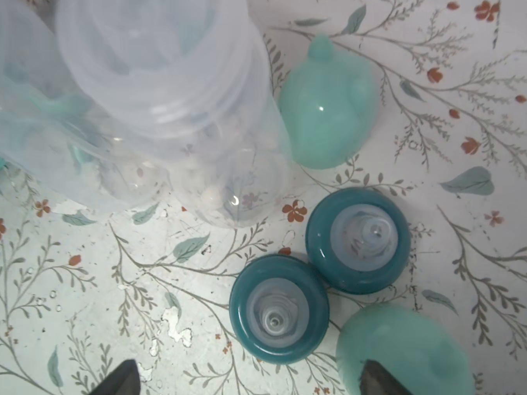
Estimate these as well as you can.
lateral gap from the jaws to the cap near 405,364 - Right 3.1 in
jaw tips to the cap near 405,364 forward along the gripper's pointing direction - 1.2 in
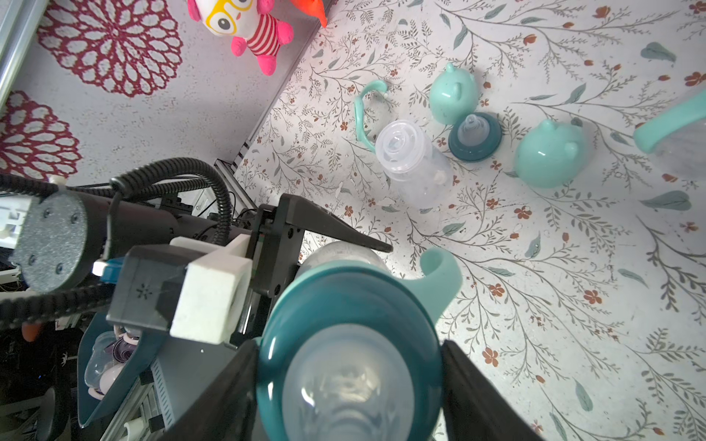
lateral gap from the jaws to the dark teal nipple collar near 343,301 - Left 0.1 in
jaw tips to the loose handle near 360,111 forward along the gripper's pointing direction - 14.2 in
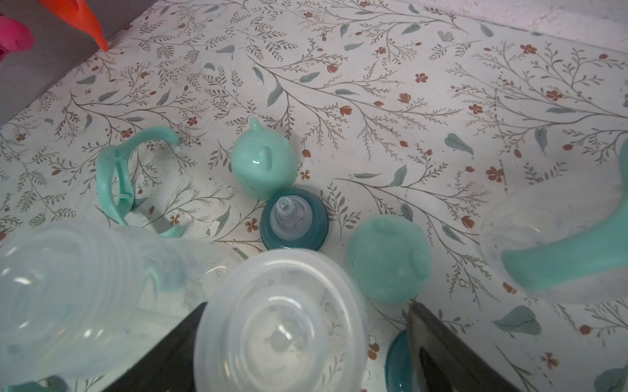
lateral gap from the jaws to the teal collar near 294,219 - Left 0.7 in
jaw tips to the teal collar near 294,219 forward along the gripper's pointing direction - 4.0 in
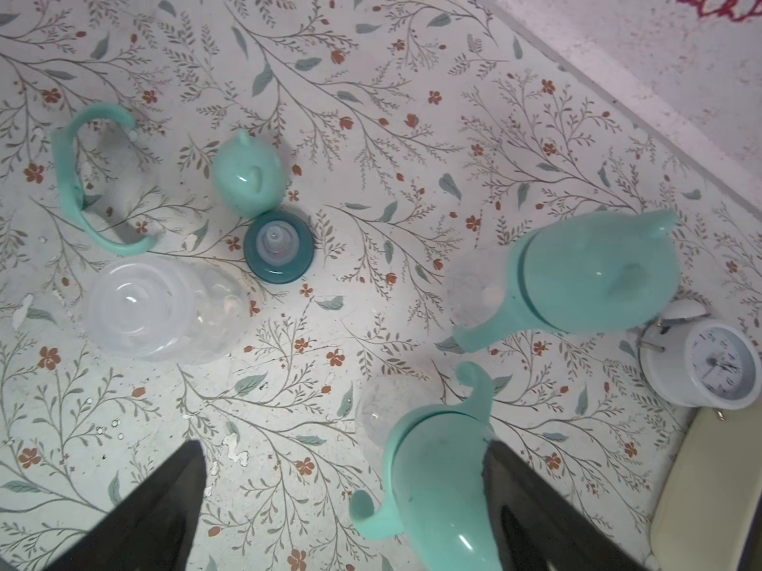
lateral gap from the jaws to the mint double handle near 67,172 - Left 8.7 in
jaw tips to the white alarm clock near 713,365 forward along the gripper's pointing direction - 7.6 in
